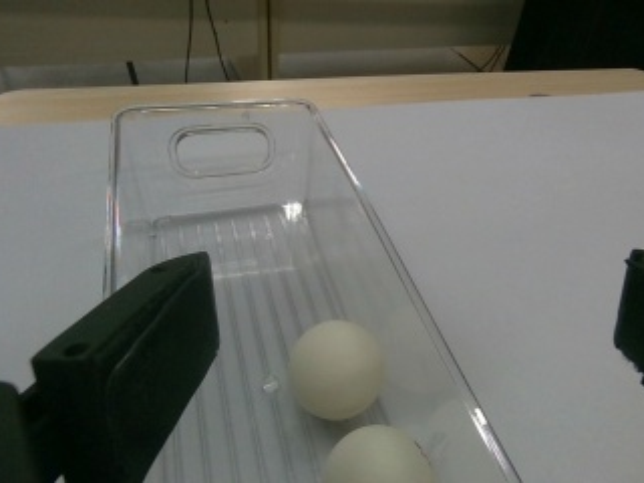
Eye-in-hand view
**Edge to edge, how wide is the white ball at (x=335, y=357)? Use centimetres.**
3.9 cm.

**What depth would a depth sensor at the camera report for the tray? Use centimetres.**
26.9 cm.

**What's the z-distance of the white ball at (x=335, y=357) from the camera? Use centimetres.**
17.2 cm.

